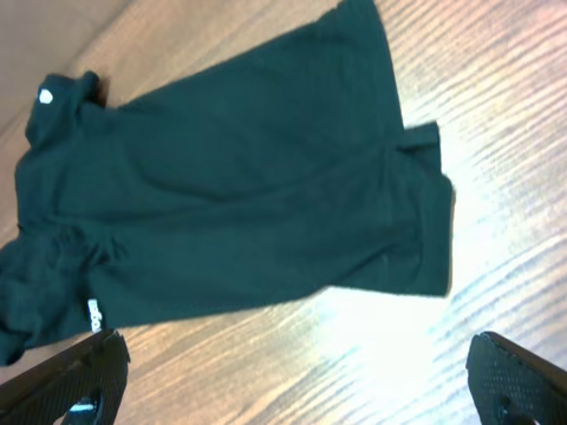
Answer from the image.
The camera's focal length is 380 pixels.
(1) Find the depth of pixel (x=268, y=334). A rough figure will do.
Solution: roughly 38 cm
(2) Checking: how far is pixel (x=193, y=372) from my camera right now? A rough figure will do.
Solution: roughly 41 cm
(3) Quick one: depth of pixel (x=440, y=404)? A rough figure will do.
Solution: roughly 31 cm
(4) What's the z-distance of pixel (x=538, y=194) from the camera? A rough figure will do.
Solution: roughly 30 cm
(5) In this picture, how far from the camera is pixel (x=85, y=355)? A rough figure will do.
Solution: roughly 8 cm
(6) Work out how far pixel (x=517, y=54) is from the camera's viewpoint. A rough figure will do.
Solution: roughly 32 cm
